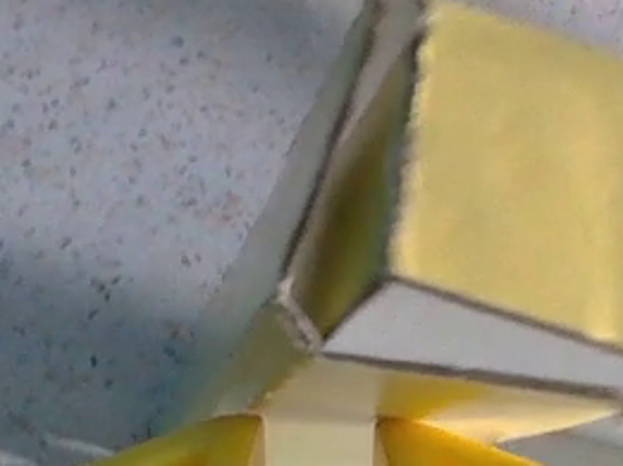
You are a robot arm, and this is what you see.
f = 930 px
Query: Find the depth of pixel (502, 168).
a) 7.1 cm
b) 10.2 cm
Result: a
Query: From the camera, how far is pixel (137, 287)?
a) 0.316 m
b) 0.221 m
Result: b
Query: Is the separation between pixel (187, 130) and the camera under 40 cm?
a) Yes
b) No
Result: a
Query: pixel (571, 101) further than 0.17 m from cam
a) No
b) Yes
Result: a
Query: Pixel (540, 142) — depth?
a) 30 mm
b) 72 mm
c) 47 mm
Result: b
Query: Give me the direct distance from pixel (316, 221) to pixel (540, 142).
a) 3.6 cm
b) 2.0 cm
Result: b
